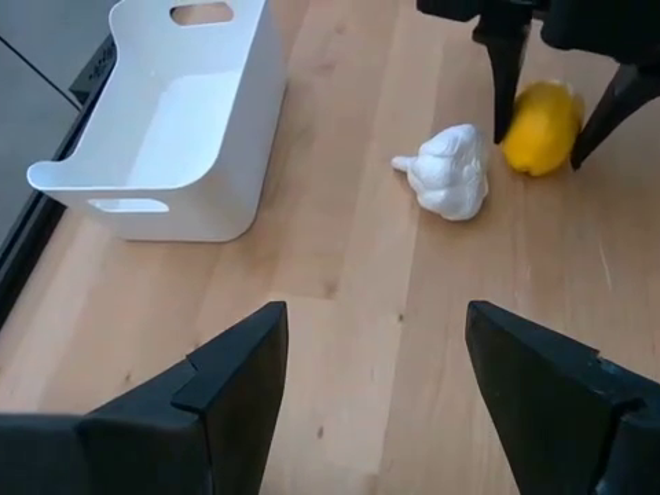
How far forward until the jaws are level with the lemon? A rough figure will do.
The lemon lies ahead of the gripper tips, along the gripper axis, by 20 cm.

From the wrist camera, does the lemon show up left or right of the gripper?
Relative to my fingers, the lemon is on my right.

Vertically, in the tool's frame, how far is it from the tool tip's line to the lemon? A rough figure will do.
According to the wrist camera, the lemon sits relative to the claw's center line at 5 cm up.

